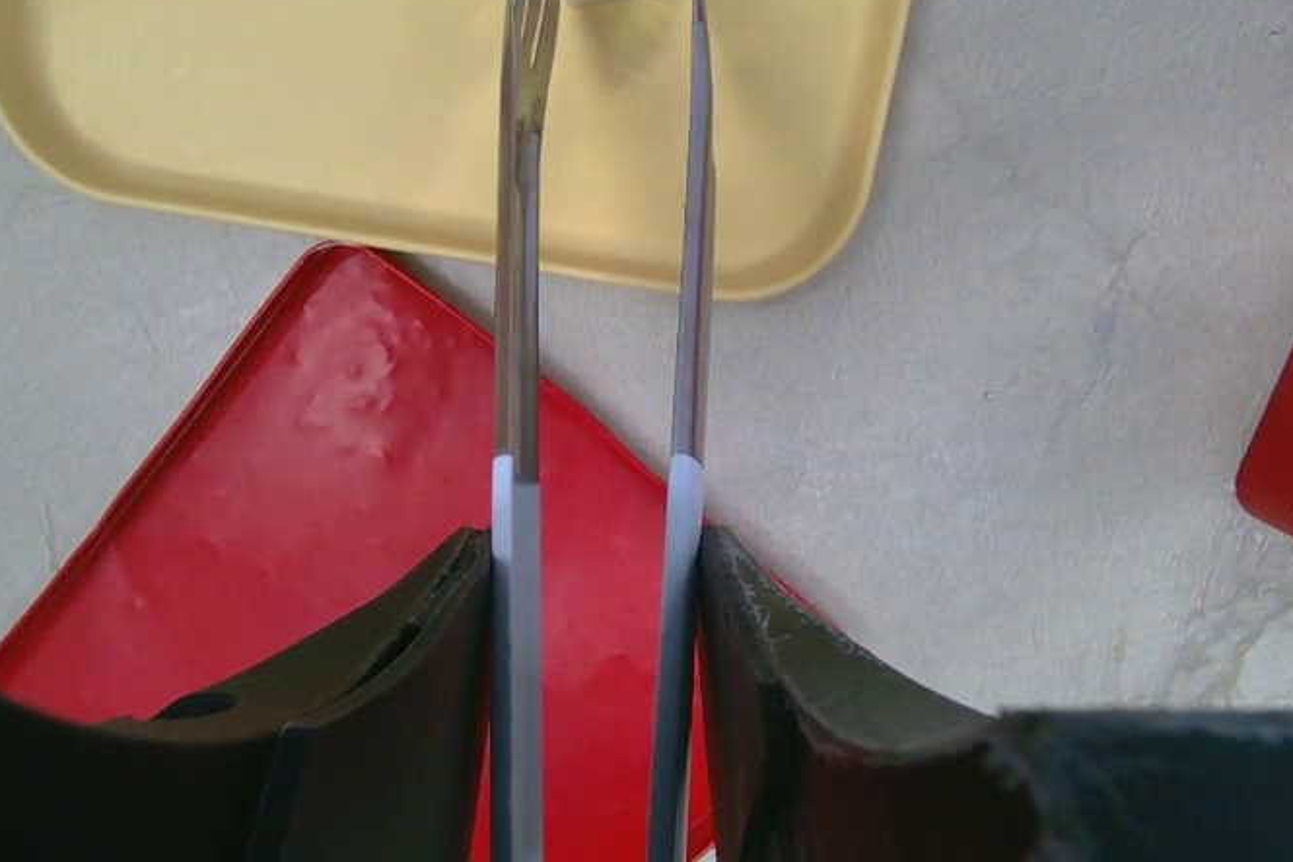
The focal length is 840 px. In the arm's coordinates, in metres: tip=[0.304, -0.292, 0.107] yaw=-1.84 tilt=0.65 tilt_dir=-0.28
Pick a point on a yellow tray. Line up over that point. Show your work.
Yellow tray: at (244, 72)
Spot straight below the gripper: (611, 435)
Error right in the picture ≈ -0.094 m
Error up in the picture ≈ 0.096 m
Picture right, in the arm's axes = (cos(yaw), sin(yaw)) = (cos(-1.84), sin(-1.84)) = (-0.266, -0.964)
Picture up, in the arm's axes = (-sin(yaw), cos(yaw)) = (0.964, -0.266)
Move = error right × picture right + error up × picture up = -0.094 × (-0.266, -0.964) + 0.096 × (0.964, -0.266) = (0.118, 0.065) m
Target = tip + move = (0.304, -0.292) + (0.118, 0.065) = (0.422, -0.227) m
Distance to move = √(0.118² + 0.065²) = 0.135 m
Lined up before moving (within 0.02 m)? 0.135 ≥ 0.02, so no
